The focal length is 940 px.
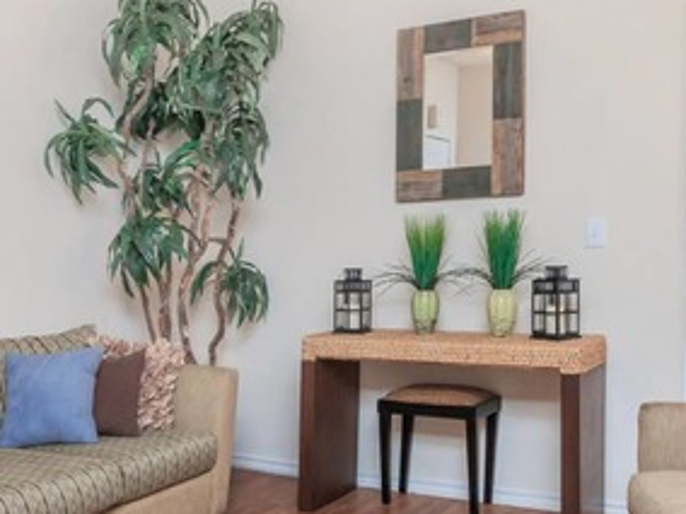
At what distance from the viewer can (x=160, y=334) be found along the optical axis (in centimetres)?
461

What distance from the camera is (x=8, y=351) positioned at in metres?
3.50

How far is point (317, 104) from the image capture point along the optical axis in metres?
4.61

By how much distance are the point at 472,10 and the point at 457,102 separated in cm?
40

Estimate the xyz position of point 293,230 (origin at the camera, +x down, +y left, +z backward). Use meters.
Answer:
(-0.13, 0.25, -4.65)

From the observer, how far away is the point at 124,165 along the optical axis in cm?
446

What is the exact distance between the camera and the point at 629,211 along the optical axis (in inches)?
157

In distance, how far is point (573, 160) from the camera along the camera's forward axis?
13.4 feet

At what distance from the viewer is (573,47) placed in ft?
13.4

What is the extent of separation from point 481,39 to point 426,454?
1.87 metres

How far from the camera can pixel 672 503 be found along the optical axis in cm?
254

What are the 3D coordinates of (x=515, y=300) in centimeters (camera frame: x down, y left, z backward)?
(19, -72, -408)

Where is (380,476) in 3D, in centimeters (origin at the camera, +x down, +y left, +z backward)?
(101, -17, -436)

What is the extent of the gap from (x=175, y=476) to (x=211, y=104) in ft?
5.67

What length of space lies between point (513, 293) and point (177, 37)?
1.88 meters

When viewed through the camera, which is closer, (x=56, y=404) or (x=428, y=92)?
(x=56, y=404)

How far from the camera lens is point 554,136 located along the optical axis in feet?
13.5

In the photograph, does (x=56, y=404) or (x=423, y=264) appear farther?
(x=423, y=264)

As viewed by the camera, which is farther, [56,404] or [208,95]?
[208,95]

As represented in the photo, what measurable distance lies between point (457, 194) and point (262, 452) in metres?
1.64

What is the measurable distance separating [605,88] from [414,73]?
82 centimetres
